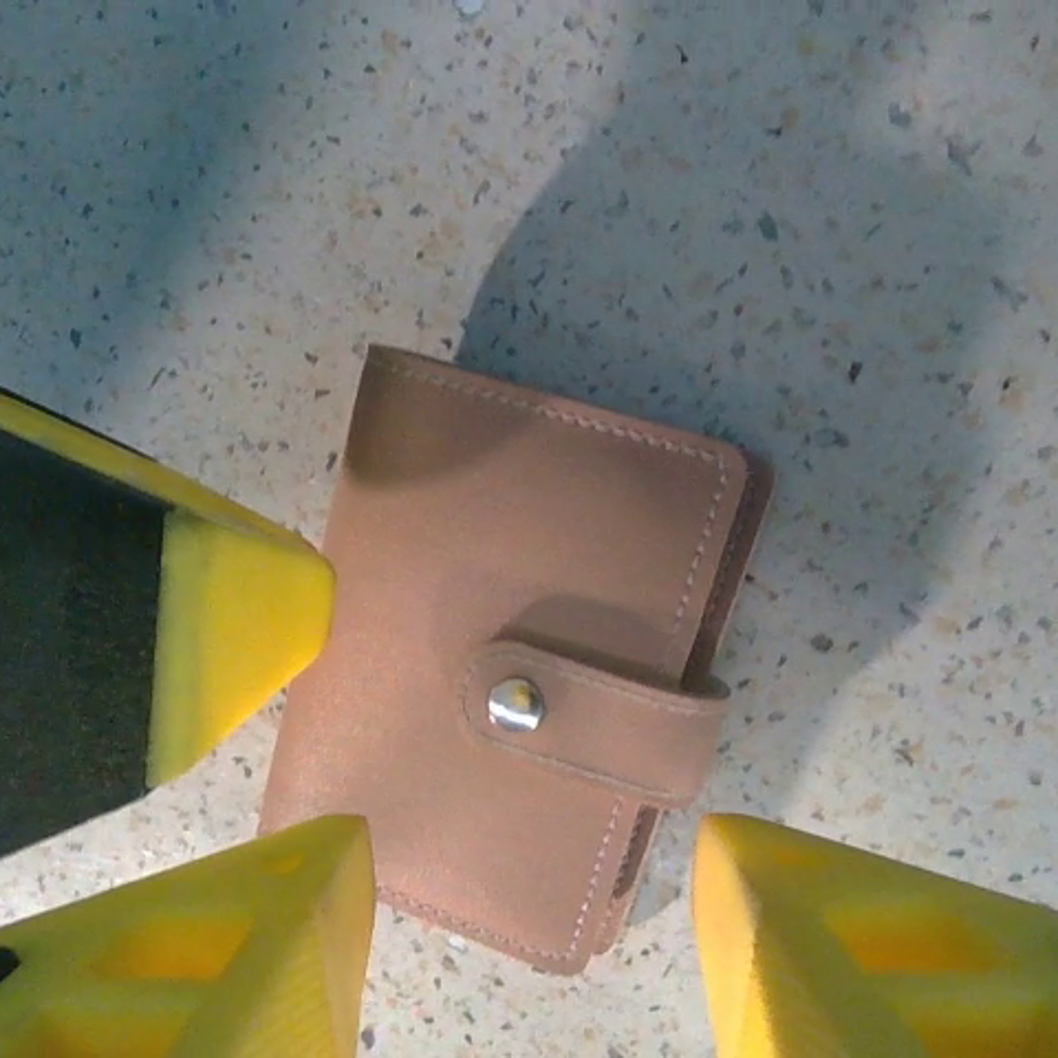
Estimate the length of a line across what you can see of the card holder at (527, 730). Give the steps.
Physical span ≈ 10.2 cm
Edges: (452, 931), (576, 401)
Apparent span = sqrt((576 - 452)^2 + (931 - 401)^2) = 544 px
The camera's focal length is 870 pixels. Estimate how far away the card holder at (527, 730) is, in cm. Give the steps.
Distance from the camera = focal length * physical span / apparent span = 870 * 10.2 / 544 = 16.3 cm
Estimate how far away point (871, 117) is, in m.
0.14
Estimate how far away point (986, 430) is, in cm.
14.4
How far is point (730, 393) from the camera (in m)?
0.16
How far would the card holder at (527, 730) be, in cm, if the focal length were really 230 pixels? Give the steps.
Distance from the camera = focal length * physical span / apparent span = 230 * 10.2 / 544 = 4.3 cm
